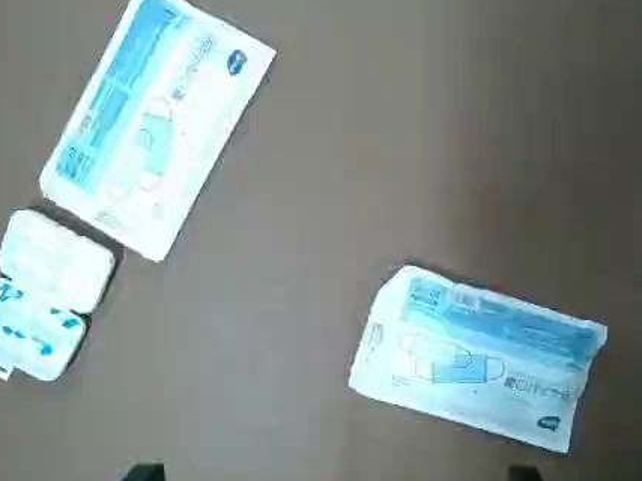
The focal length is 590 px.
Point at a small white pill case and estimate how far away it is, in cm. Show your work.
Position in the image: (23, 319)
Edges: (2, 377), (68, 230)
Size in pixels = √((68 - 2)² + (377 - 230)²) = 161 px
Actual size ≈ 17.4 cm
Distance from the camera = focal length × actual size / size in pixels = 590 × 17.4 / 161 = 63.8 cm
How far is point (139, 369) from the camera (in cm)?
62.0
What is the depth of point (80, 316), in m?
0.608
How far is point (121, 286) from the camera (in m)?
0.609
